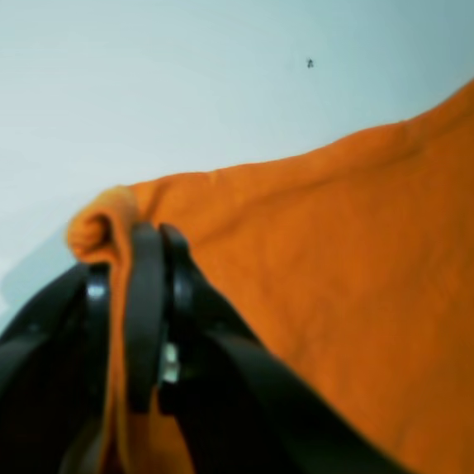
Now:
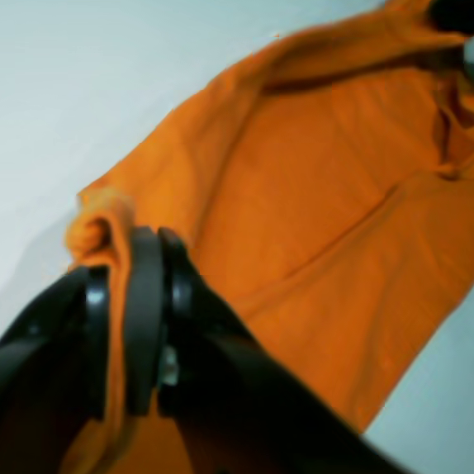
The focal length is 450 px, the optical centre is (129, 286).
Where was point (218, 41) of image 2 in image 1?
out of view
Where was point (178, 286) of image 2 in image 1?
on the gripper
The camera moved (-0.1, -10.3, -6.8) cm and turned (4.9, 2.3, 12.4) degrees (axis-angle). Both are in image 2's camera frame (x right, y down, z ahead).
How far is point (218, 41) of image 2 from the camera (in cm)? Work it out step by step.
Match in image 1: out of view, so can't triangulate
Estimated depth ≈ 31.1 cm
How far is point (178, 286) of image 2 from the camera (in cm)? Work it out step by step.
Match in image 1: it moves with the camera, so can't triangulate
Estimated depth ≈ 9.7 cm
